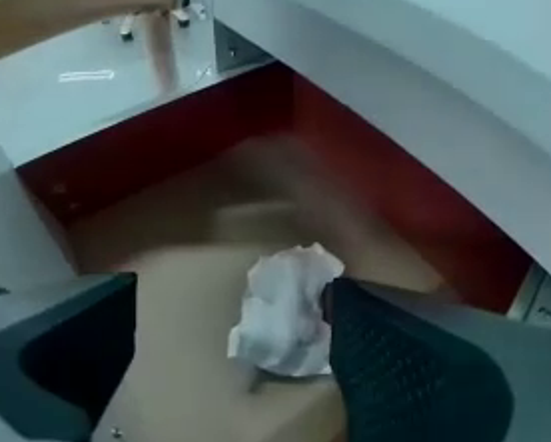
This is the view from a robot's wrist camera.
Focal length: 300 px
Q: Checking: how far is the drawer near (174, 295) from the crumpled paper near (286, 313)? Answer in a sentence.
A: My estimate is 99 mm.
Q: Can you tell how far the crumpled paper near (286, 313) is from the camera? Answer in a sentence.
A: The camera is 229 mm from the crumpled paper near (286, 313).
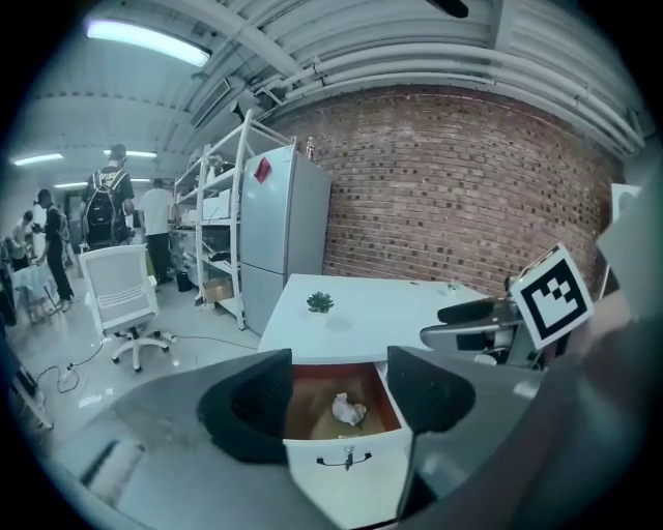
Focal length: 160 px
Q: Checking: how far is point (318, 299) from point (342, 256)? Answer in a sentence.
A: My estimate is 1035 mm.
Q: Can you tell how far point (280, 128) is from the camera? Answer in a sentence.
A: The camera is 1438 mm from point (280, 128).
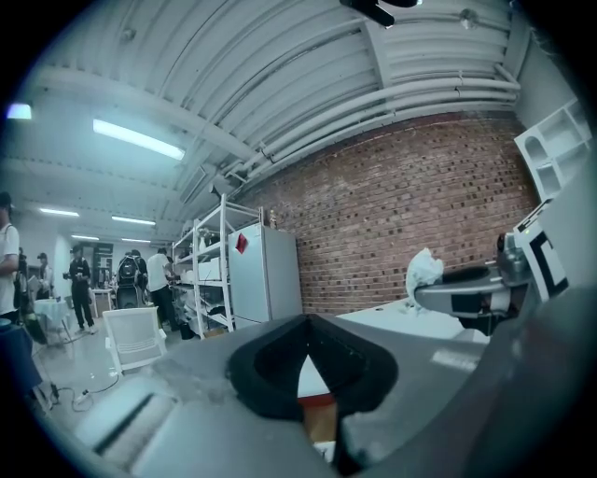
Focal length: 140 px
Q: Checking: how far is the wad near (423, 270) from point (378, 177)? Answer in a sentence.
A: My estimate is 1345 mm.
Q: Can you tell how far the wad near (423, 270) is from the camera? Answer in a sentence.
A: The camera is 137 mm from the wad near (423, 270).
